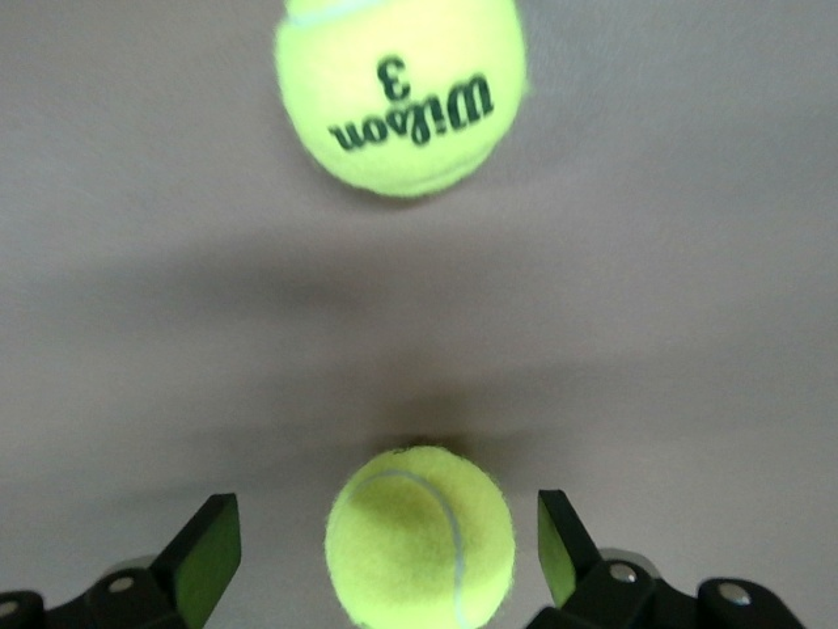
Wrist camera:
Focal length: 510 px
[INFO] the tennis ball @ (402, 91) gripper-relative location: 0.6 cm to the right; 11.6 cm up; 3.5 cm back
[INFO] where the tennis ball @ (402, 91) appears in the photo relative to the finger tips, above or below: above
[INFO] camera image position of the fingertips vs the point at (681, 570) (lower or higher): higher
